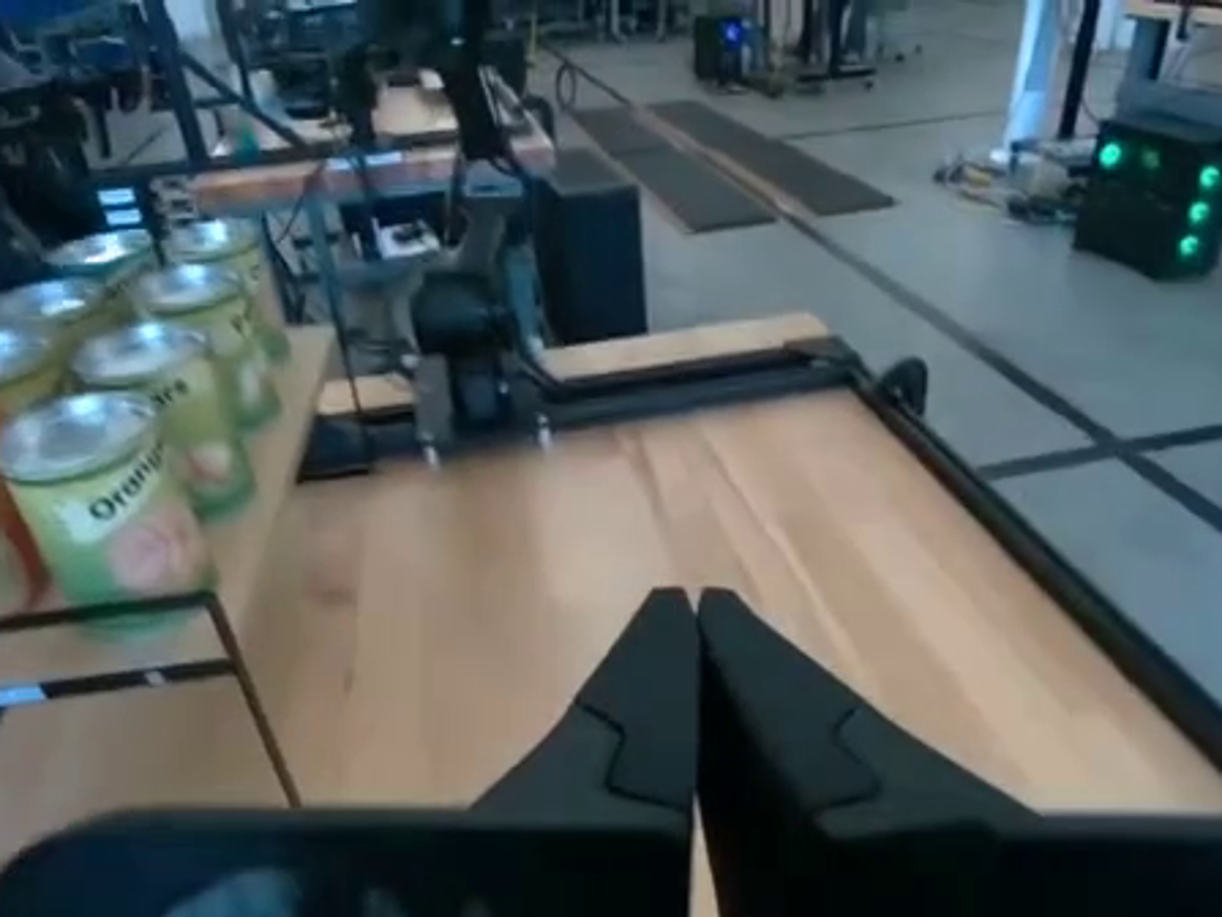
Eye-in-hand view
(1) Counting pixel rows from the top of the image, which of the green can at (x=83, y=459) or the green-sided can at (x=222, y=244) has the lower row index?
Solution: the green-sided can
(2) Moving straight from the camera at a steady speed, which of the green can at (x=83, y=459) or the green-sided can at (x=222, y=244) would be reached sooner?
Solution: the green can
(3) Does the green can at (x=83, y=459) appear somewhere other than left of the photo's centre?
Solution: no
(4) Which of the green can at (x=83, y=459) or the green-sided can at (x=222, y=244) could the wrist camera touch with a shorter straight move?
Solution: the green can
